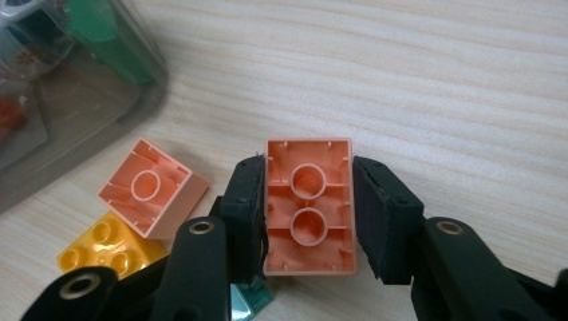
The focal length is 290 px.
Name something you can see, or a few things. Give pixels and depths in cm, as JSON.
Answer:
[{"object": "salmon brick", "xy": [308, 206], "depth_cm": 9.5}]

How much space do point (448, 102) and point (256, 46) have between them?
4.00 inches

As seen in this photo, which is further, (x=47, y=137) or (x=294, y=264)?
(x=47, y=137)

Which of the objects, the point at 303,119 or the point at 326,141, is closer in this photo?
the point at 326,141

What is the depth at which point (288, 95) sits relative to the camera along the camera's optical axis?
148 mm

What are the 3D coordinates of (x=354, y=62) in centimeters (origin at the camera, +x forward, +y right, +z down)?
(14.8, 3.6, -5.0)

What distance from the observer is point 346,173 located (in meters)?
0.098

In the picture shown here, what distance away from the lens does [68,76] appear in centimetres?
15.5

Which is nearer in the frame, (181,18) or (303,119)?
(303,119)

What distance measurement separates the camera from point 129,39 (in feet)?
0.399

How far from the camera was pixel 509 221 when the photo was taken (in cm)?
11.6

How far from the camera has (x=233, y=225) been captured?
0.240 ft

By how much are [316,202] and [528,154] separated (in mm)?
98

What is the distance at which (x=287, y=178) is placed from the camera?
10.0cm

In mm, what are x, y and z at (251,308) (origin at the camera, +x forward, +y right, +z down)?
(76, -8, 39)

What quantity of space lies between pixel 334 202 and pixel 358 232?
0.039ft

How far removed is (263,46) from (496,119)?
119 millimetres

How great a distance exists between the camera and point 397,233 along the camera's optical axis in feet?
0.237
